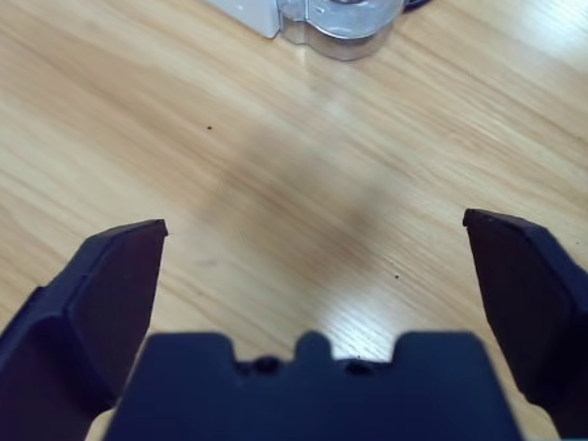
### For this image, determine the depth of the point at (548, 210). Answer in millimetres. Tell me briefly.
252 mm from the camera.

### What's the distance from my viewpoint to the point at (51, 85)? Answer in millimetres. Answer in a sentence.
Its depth is about 280 mm.

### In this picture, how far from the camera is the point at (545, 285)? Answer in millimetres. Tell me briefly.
77 mm, roughly.

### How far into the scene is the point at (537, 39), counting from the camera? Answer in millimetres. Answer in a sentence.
That's 269 mm.

